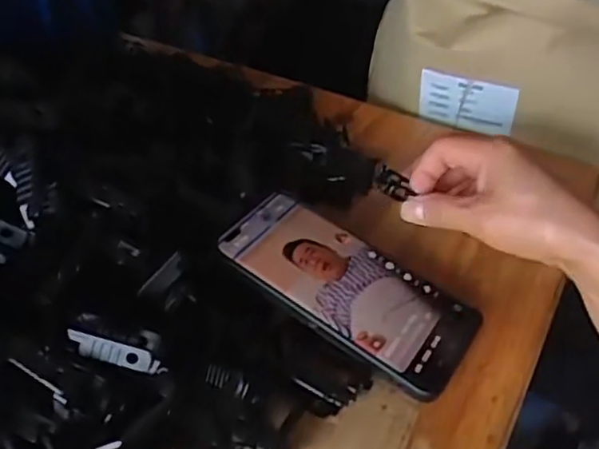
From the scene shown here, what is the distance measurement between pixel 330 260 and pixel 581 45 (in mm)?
302

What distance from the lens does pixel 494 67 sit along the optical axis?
600mm

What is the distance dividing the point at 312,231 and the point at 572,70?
289mm

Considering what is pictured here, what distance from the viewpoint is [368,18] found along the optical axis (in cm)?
130.2

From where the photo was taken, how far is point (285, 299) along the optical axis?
0.381 meters

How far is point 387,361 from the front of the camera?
0.362m

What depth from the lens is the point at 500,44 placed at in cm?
57.3

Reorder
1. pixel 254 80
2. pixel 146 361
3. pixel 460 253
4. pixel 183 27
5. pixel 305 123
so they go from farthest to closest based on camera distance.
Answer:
pixel 183 27, pixel 254 80, pixel 305 123, pixel 460 253, pixel 146 361

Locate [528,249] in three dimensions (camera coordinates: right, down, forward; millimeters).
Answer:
(134, 15, 370)

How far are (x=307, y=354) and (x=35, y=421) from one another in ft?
0.524

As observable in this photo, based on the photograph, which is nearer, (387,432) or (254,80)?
(387,432)

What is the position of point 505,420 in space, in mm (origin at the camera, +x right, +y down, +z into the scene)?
(115, 109, 352)

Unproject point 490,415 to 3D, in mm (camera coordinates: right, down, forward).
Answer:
(107, 107, 355)

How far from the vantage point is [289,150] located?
51.4 centimetres

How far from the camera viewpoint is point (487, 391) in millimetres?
366

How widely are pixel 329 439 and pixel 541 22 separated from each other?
0.397m

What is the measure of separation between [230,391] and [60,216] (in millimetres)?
122

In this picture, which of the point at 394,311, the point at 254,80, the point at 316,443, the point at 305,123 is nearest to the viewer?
the point at 316,443

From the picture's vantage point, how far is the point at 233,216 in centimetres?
40.3

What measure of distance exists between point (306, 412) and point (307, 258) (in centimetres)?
9.6

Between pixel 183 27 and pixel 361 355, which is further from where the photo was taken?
pixel 183 27

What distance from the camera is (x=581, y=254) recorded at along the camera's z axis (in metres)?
0.359
